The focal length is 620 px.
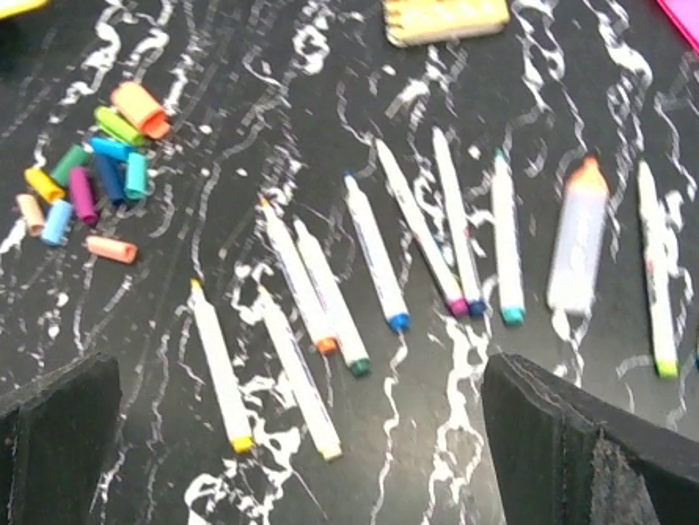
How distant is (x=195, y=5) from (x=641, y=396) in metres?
0.425

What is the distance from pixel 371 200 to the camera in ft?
1.313

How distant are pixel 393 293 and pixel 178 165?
0.602 ft

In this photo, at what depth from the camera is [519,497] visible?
0.397ft

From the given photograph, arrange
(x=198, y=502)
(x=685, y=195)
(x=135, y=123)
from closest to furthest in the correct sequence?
(x=198, y=502), (x=685, y=195), (x=135, y=123)

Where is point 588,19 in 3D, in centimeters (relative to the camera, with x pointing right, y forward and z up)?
(16.4, 43.4, 16.6)

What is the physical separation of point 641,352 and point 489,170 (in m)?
0.142

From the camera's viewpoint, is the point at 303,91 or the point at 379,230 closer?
the point at 379,230

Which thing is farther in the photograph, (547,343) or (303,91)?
(303,91)

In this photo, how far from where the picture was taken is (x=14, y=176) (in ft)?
1.481

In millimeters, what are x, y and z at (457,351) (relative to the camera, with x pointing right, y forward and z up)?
(62, 353, -51)

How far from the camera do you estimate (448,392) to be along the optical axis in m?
0.344

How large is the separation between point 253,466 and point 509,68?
30.7 cm

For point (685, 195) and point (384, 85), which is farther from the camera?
point (384, 85)

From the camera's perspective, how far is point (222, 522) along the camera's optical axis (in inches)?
13.05

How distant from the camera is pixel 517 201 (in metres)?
0.385

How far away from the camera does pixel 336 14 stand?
46.9 centimetres

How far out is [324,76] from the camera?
447mm

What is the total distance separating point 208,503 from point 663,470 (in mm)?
307

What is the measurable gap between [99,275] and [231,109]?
0.149 meters

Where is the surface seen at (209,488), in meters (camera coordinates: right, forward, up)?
(-0.079, 0.340, -0.127)

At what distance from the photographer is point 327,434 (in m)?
0.335

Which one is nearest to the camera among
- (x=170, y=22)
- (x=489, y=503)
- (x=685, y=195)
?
(x=489, y=503)
